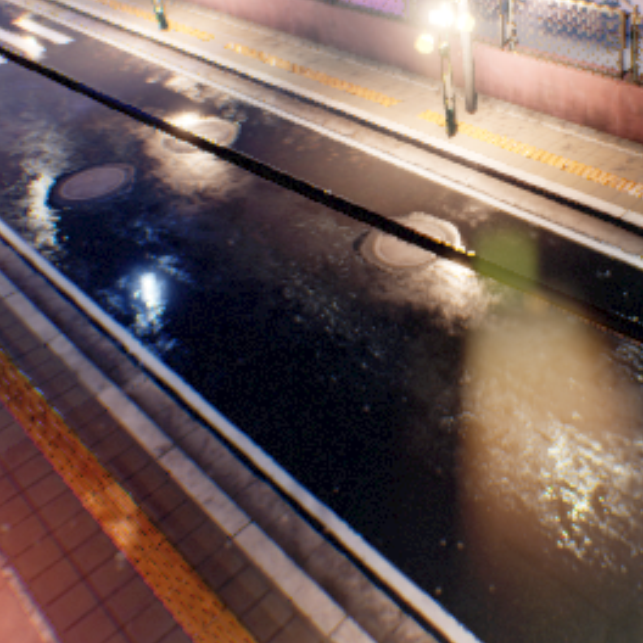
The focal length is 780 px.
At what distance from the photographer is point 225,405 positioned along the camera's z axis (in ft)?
31.3

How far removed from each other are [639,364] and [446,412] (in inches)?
89.2

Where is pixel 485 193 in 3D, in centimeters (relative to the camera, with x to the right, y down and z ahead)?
(259, -200, 1189)

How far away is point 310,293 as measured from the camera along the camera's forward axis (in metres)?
10.8

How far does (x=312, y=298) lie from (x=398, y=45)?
7.14 meters

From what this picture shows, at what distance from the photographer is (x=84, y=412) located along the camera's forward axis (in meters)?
9.58

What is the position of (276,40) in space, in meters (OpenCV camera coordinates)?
(-1.07, -6.68, 18.10)

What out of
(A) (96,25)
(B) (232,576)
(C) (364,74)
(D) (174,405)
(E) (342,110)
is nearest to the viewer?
(B) (232,576)

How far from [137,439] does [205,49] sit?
11838 millimetres

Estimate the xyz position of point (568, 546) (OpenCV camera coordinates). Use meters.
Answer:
(2.27, 1.98, 7.28)

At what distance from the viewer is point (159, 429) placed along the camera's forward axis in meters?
9.15

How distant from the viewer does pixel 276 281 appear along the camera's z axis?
11134mm

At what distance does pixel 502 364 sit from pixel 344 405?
6.07 ft

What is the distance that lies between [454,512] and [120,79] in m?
13.8

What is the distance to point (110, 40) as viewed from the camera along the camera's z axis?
20337mm

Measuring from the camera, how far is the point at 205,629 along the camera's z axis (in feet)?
24.0

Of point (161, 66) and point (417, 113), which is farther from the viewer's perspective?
point (161, 66)

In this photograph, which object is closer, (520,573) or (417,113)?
(520,573)

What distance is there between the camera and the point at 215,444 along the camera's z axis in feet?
29.8

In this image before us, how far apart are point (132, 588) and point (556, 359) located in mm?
4747

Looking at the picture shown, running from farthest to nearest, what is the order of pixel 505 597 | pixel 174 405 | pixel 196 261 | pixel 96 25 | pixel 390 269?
pixel 96 25
pixel 196 261
pixel 390 269
pixel 174 405
pixel 505 597

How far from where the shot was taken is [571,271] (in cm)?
1009

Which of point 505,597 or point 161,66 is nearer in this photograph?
point 505,597
